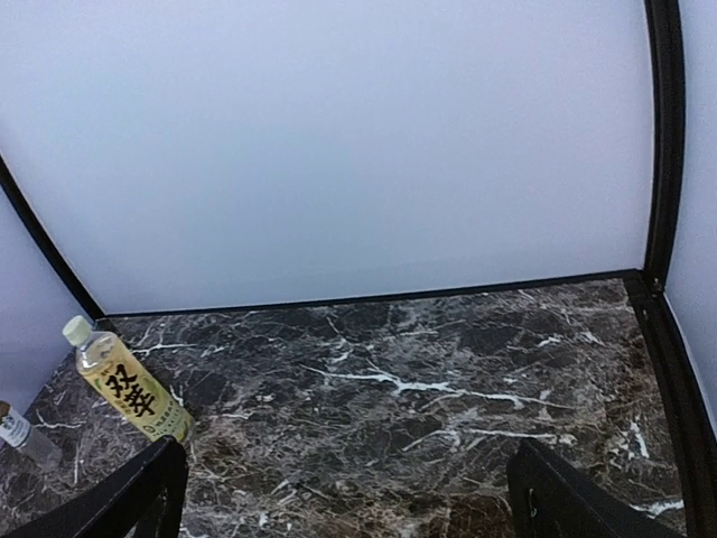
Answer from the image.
[request] Which one is deeper in the image, the spot at 354,465 or the spot at 286,70?
[reply] The spot at 286,70.
[request] Which of the yellow-labelled bottle at 124,388 or the spot at 205,418 is the shorter distance from the camera?
[reply] The closer one is the yellow-labelled bottle at 124,388.
[request] Tell me how far into the scene the spot at 519,229 sits, measured from the camera.
[reply] The depth is 453 millimetres.
